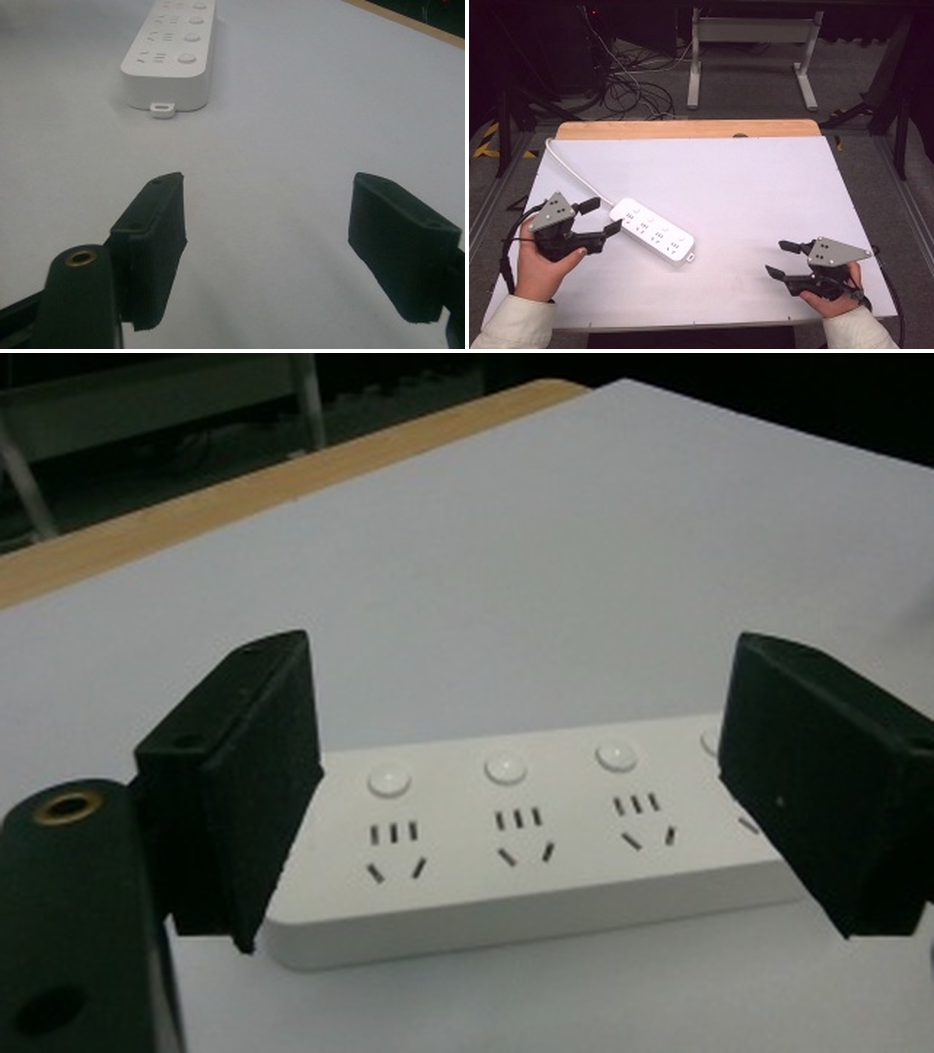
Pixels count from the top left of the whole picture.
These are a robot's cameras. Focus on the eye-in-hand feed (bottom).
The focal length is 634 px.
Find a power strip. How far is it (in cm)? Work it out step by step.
Pixel: (559, 841)
Edges: (506, 736), (534, 938)
Size in the image = √((534 − 506)² + (938 − 736)²) = 204 px
Actual size ≈ 7.2 cm
Depth = focal length × actual size ÷ size in the image = 634 × 7.2 ÷ 204 = 22.4 cm
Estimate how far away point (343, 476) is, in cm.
49.3
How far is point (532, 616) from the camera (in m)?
0.350
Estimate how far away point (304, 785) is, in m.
0.101
